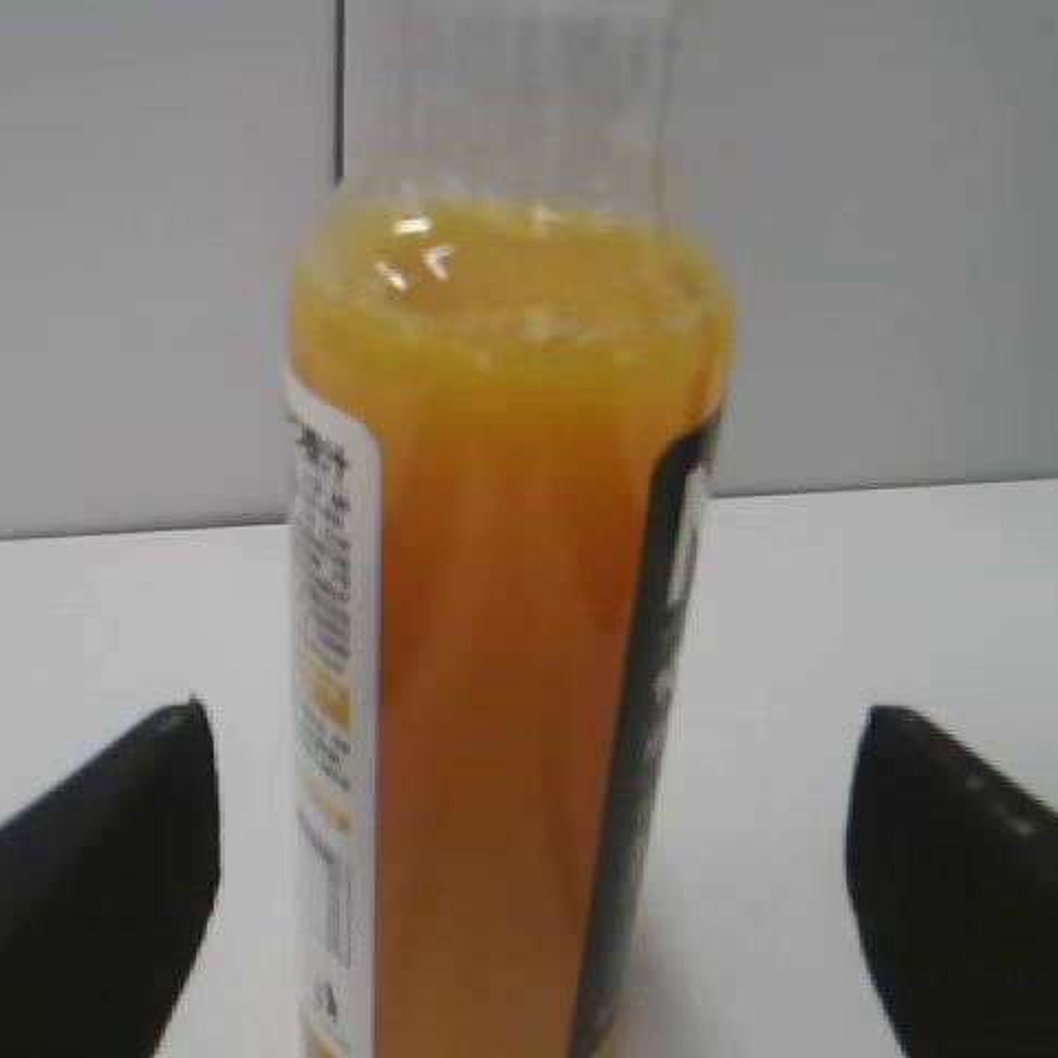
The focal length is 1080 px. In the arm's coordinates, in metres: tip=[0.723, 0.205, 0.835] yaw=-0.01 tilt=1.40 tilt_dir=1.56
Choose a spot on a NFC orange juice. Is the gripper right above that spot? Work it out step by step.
NFC orange juice: pixel (503, 662)
Going straight down, the gripper lands at: (519, 965)
Error right in the picture ≈ -0.002 m
Error up in the picture ≈ 0.007 m
Picture right, in the arm's axes = (cos(yaw), sin(yaw)) = (cos(-0.01), sin(-0.01)) = (1.000, -0.010)
Picture up, in the arm's axes = (-sin(yaw), cos(yaw)) = (0.010, 1.000)
Move = error right × picture right + error up × picture up = -0.002 × (1.000, -0.010) + 0.007 × (0.010, 1.000) = (-0.002, 0.007) m
Goal = tip + move = (0.723, 0.205) + (-0.002, 0.007) = (0.721, 0.212) m
Distance to move = √((-0.002)² + 0.007²) = 0.007 m
Lined up (within 0.02 m)? 0.007 < 0.02, so yes
